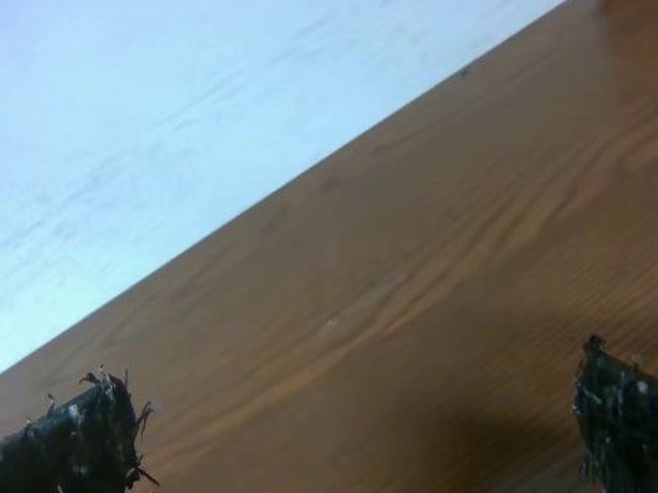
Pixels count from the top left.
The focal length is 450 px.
Find which of pixel (559, 219) and pixel (627, 332) lies farther from the camera.

My answer is pixel (559, 219).

Along the optical axis, what's the offset from pixel (39, 474) to pixel (180, 281)? Measure in m.

I'd say 0.496 m.

